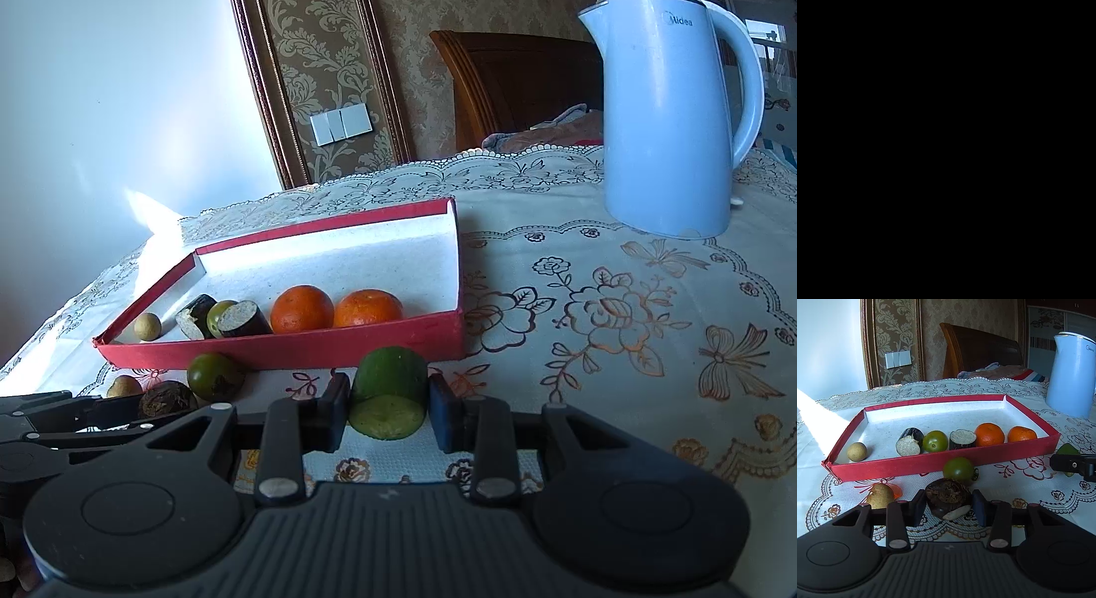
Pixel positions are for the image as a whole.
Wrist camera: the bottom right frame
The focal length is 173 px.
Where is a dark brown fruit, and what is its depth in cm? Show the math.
Pixel: (948, 498)
Edge pixels: (929, 507), (964, 485)
Size in pixels = sqrt((964 - 929)**2 + (507 - 485)**2) = 41 px
Physical size ~ 3.6 cm
Distance from the camera = focal length * physical size / size in pixels = 173 * 3.6 / 41 = 15.2 cm
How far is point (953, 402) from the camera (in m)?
0.349
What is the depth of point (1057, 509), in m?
0.150
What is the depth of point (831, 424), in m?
0.347
